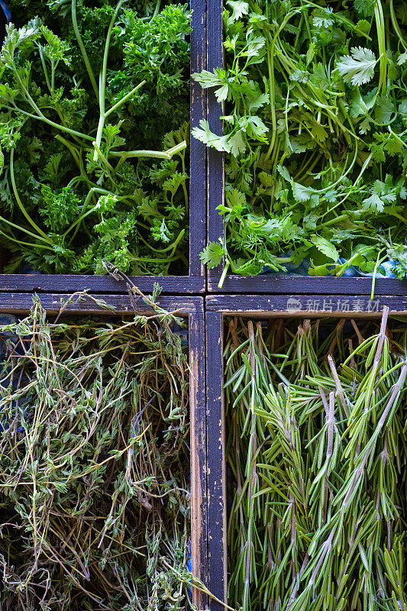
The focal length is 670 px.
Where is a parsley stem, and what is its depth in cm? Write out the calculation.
Position in the image: (20, 201)
Opposite edges: (10, 152), (49, 243)
Size in the image = √((49 − 10)² + (243 − 152)²) = 99 px
Real size ≈ 7.0 cm
Distance = focal length × real size / size in the image = 670 × 7.0 / 99 = 47.4 cm
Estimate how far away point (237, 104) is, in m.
0.474
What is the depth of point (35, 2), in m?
0.500
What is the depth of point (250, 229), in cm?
46.1
